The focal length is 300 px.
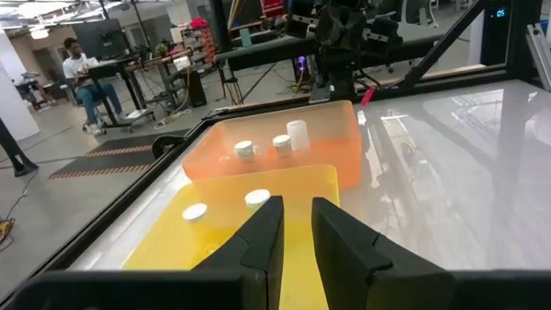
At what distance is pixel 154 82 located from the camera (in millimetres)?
4127

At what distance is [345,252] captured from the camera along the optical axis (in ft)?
0.232

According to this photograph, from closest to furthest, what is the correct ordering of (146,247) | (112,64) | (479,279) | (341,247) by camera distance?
(479,279)
(341,247)
(146,247)
(112,64)

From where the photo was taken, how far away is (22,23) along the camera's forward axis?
420.7cm

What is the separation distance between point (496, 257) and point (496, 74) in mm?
523

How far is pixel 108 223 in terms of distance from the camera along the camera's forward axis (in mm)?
516

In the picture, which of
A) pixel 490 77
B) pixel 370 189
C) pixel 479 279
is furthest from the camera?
pixel 490 77

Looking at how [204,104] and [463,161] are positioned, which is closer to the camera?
[463,161]

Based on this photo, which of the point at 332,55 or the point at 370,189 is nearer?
the point at 370,189

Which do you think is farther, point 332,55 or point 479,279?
point 332,55

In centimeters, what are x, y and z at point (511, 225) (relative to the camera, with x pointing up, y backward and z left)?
(-7.9, -33.5, -26.6)

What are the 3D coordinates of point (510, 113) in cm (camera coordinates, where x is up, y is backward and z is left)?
(7.3, -52.9, -41.7)

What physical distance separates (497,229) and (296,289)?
238 mm

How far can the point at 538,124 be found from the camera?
1.600 feet

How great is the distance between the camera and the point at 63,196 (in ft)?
7.909

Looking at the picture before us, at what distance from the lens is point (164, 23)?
4.439 meters

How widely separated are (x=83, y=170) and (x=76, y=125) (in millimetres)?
1745

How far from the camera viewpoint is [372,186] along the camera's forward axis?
0.448 metres

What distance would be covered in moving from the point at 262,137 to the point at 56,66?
5430 millimetres

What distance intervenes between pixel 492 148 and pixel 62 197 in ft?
9.411

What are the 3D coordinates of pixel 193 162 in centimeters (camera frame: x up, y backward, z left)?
(-1.2, -44.2, 12.1)

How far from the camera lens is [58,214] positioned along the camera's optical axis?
2.192 metres

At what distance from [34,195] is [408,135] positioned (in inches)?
123.59
